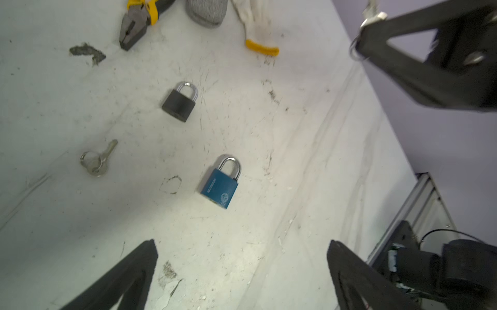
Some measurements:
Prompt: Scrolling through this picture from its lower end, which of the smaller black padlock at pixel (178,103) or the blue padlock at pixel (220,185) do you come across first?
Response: the blue padlock

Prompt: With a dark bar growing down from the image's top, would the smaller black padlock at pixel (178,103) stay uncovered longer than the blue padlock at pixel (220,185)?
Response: no

